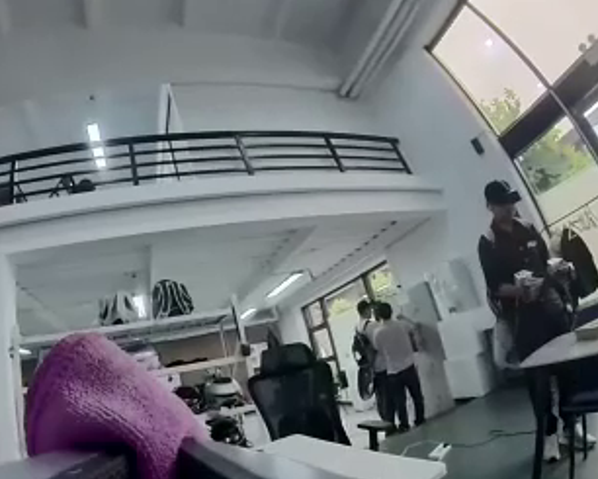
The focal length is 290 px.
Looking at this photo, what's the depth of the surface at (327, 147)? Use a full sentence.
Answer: The surface at (327, 147) is at a depth of 413 cm.
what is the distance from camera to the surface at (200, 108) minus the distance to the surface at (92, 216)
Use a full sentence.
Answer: The additional distance from the camera to the surface at (200, 108), beyond the surface at (92, 216), is 164 cm.
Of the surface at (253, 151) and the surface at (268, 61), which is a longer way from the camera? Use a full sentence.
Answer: Checking the surface at (253, 151) against the surface at (268, 61), the farther from the camera turns out to be the surface at (268, 61).
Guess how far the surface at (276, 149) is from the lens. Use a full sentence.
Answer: The image puts the surface at (276, 149) at a depth of 376 cm.
